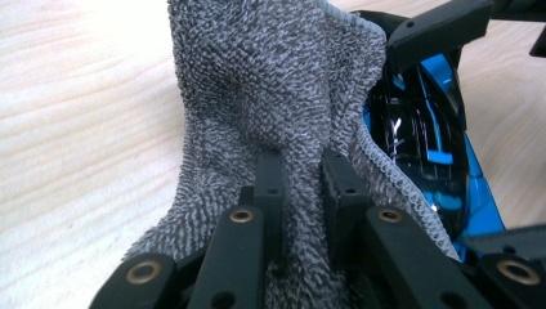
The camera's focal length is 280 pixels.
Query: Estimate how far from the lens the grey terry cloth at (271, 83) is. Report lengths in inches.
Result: Looks like 3.4 inches.
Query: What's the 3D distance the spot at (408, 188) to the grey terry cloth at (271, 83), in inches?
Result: About 2.1 inches.
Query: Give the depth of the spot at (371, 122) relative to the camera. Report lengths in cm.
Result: I'd estimate 12.5 centimetres.
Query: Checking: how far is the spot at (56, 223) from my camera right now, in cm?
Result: About 10.4 centimetres.
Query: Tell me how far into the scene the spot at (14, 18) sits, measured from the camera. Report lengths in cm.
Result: The spot at (14, 18) sits about 14.1 centimetres away.
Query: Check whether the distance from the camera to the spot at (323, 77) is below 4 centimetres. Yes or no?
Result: no
